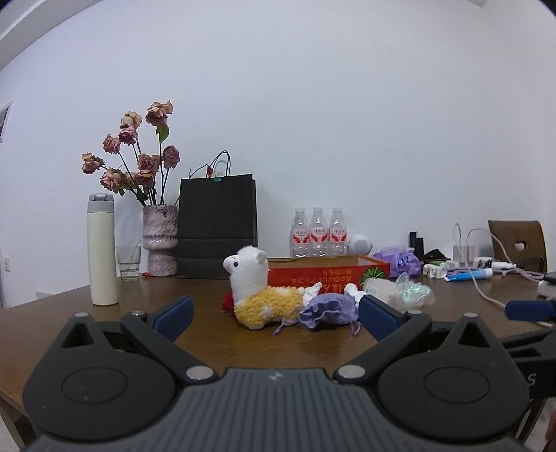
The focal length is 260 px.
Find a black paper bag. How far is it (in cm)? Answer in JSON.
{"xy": [217, 226], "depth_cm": 77.9}
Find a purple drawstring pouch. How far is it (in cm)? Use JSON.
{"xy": [328, 311], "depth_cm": 32.6}
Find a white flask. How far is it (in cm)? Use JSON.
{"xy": [101, 250], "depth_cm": 42.2}
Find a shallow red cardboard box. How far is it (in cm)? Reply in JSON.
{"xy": [330, 275], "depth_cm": 49.4}
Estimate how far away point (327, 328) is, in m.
0.349
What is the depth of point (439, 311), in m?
0.361
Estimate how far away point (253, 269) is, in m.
0.351
